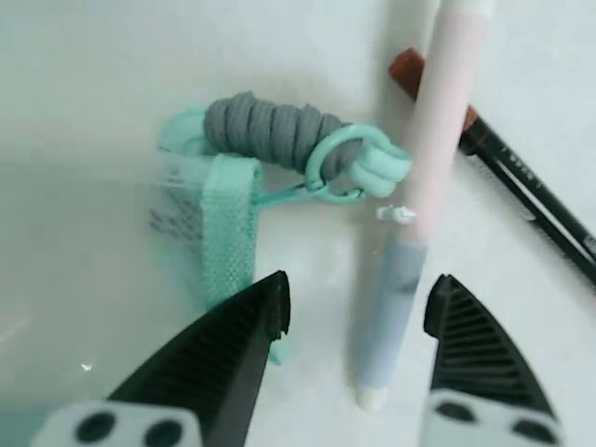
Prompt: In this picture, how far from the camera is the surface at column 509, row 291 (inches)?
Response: Around 6.0 inches

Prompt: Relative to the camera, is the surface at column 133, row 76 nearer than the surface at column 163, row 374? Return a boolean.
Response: False

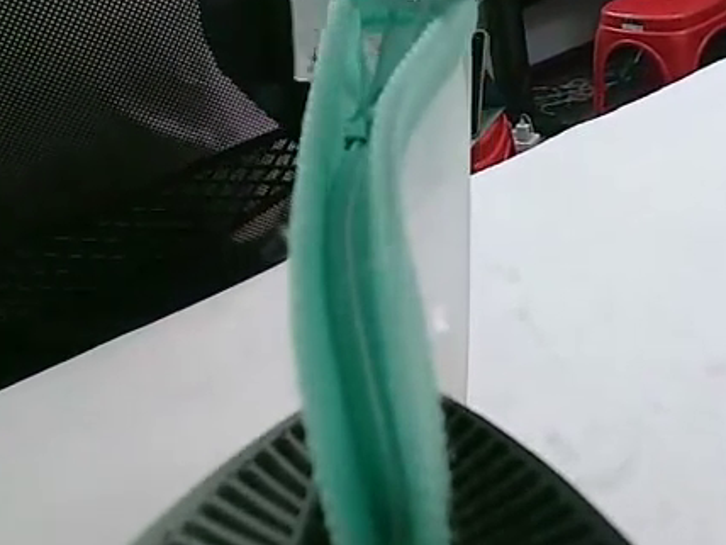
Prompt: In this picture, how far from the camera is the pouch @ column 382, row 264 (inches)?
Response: Around 4.2 inches

